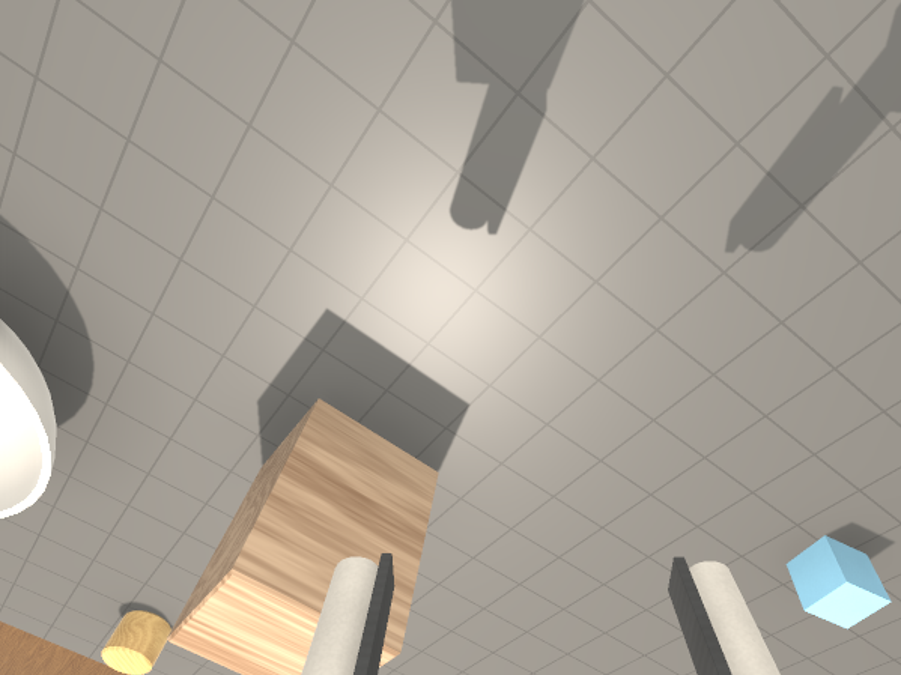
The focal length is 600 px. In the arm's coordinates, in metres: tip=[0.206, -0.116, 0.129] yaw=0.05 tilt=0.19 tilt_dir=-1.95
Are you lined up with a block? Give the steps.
Block: at (303, 543)
Going straight down, the gripper lands at: (537, 356)
Gap right in the image ≈ -0.067 m
Gap up in the image ≈ -0.032 m
Image right, in the arm's axes = (cos(yaw), sin(yaw)) = (cos(0.05), sin(0.05)) = (0.999, 0.050)
Image up, in the arm's axes = (-sin(yaw), cos(yaw)) = (-0.050, 0.999)
Move = gap right · image right + gap up · image up = -0.067 · (0.999, 0.050) + (-0.032) · (-0.050, 0.999) = (-0.065, -0.035) m
Target = tip + move = (0.206, -0.116) + (-0.065, -0.035) = (0.141, -0.151) m
Length of the move = √((-0.065)² + (-0.035)²) = 0.074 m
Lined up (within 0.02 m)? 0.074 ≥ 0.02, so no
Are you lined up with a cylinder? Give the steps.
Cylinder: at (136, 642)
Going straight down, the gripper lands at: (537, 356)
Gap right in the image ≈ -0.192 m
Gap up in the image ≈ -0.174 m
Image right, in the arm's axes = (cos(yaw), sin(yaw)) = (cos(0.05), sin(0.05)) = (0.999, 0.050)
Image up, in the arm's axes = (-sin(yaw), cos(yaw)) = (-0.050, 0.999)
Move = gap right · image right + gap up · image up = -0.192 · (0.999, 0.050) + (-0.174) · (-0.050, 0.999) = (-0.183, -0.183) m
Target = tip + move = (0.206, -0.116) + (-0.183, -0.183) = (0.023, -0.299) m
Length of the move = √((-0.183)² + (-0.183)²) = 0.259 m
Lined up (within 0.02 m)? 0.259 ≥ 0.02, so no
